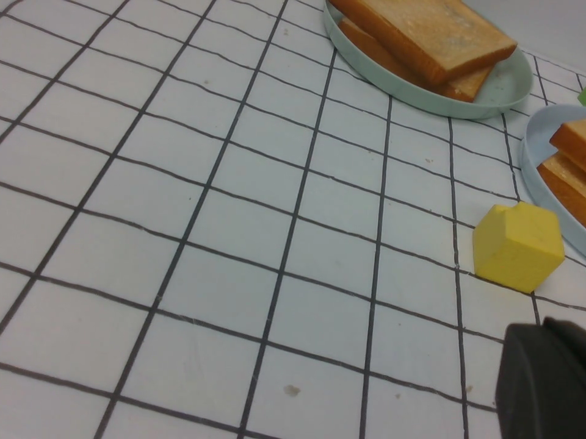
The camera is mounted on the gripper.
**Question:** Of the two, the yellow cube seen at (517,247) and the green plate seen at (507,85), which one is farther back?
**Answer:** the green plate

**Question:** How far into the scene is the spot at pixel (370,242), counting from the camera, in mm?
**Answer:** 293 mm

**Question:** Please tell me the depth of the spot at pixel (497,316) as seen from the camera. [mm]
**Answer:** 284 mm

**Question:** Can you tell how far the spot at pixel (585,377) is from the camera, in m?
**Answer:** 0.086 m

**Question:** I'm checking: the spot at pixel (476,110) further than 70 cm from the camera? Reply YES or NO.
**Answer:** NO

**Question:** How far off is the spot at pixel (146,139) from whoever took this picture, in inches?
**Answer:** 11.6 in

